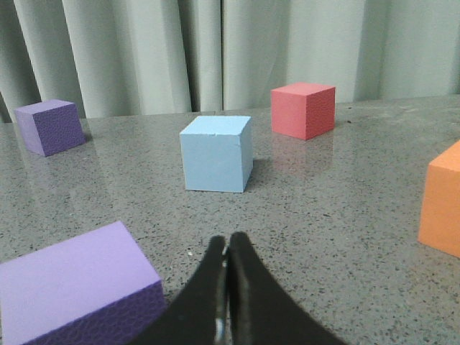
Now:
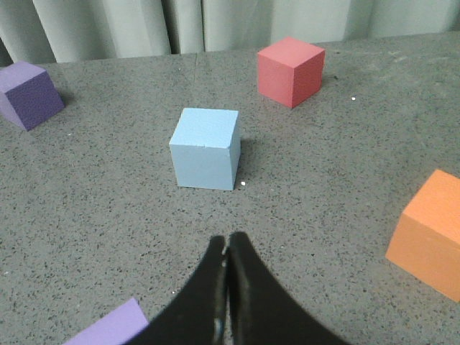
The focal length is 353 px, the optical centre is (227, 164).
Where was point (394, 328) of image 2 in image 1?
[440, 302]
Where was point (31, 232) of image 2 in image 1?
[24, 222]
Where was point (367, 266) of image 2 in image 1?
[398, 248]
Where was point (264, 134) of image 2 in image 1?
[278, 156]
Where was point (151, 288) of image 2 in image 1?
hidden
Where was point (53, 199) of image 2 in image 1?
[55, 199]
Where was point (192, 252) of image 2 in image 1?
[194, 237]
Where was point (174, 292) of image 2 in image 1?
[168, 270]
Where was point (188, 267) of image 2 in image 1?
[188, 249]
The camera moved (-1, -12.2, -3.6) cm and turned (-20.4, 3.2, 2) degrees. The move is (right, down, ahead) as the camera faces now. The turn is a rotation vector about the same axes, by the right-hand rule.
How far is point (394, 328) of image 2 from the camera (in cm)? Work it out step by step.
Match in image 1: (440, 302)
Lens distortion: small
Corrected for the turn = (440, 302) rotated by (20.4, -3.2, -2) degrees = (404, 162)
Parallax in y = 162 - 328 = -166 px
Pixels from centre = 162 - 164 = -2 px
Depth = (focal length * move down - pixels from centre * move ahead) / parallax = (353 * (-12.2) - (-2) * (-3.6)) / (-166) = (-4306.6 - 7.2) / (-166) = -4313.8 / (-166) = 26.0 cm
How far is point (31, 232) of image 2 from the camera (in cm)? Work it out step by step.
Match in image 1: (24, 222)
Lens distortion: small
Corrected for the turn = (24, 222) rotated by (20.4, -3.2, -2) degrees = (-4, 103)
Parallax in y = 103 - 232 = -129 px
Pixels from centre = 103 - 164 = -61 px
Depth = (focal length * move down - pixels from centre * move ahead) / parallax = (353 * (-12.2) - (-61) * (-3.6)) / (-129) = (-4306.6 - 219.6) / (-129) = -4526.2 / (-129) = 35.1 cm
